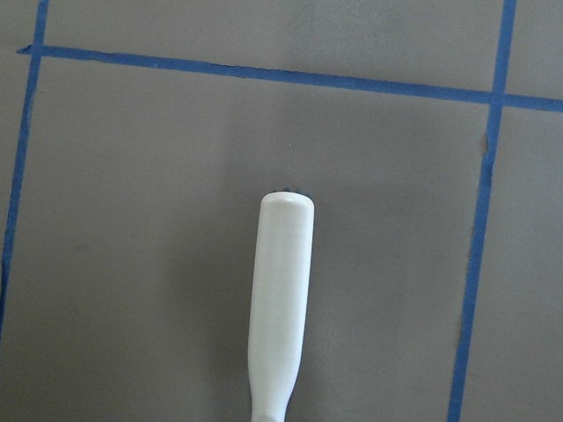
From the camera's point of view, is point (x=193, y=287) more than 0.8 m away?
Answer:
No
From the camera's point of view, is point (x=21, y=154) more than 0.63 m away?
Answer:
No
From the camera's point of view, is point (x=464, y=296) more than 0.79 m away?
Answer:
No
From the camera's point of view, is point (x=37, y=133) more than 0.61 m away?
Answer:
No
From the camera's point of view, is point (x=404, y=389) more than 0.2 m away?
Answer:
Yes
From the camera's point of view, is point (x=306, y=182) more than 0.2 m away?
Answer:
Yes
